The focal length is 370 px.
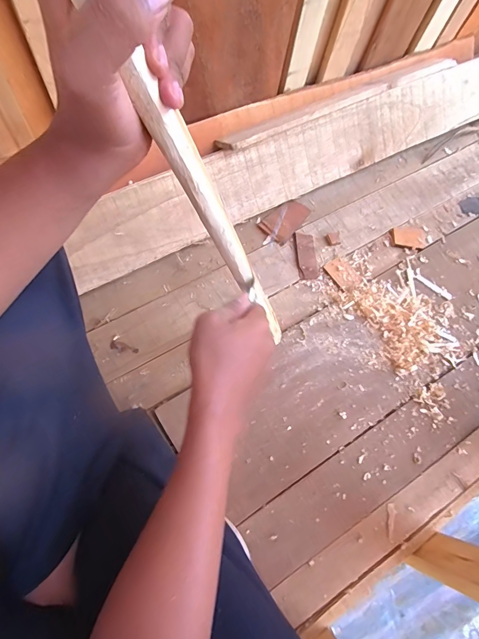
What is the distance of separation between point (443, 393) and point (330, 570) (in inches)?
12.56

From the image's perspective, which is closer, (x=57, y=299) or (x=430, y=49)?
(x=57, y=299)

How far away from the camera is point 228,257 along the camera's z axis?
1.168ft

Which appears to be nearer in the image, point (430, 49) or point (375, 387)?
point (375, 387)

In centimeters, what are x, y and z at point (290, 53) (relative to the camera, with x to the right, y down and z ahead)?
(8.2, -42.6, 58.8)

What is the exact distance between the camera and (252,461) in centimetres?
53.3

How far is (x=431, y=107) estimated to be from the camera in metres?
0.762

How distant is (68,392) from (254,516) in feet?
1.011

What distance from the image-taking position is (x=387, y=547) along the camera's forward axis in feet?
1.705

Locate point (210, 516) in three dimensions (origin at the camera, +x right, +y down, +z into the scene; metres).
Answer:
(-0.024, 0.158, 0.295)

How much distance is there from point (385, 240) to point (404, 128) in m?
0.249

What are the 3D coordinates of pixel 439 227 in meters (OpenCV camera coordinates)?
(0.399, -0.184, 0.731)

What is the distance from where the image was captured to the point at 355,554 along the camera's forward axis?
0.514 metres

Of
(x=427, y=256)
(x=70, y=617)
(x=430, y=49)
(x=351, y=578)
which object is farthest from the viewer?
(x=430, y=49)

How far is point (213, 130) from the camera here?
607 mm

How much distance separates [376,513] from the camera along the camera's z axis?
531 millimetres

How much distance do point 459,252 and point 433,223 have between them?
7.6 cm

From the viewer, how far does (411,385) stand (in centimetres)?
60.1

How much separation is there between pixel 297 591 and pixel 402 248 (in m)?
0.589

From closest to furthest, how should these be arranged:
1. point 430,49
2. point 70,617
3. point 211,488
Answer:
point 211,488 < point 70,617 < point 430,49

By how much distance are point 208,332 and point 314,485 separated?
0.330 metres

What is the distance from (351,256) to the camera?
0.680 metres
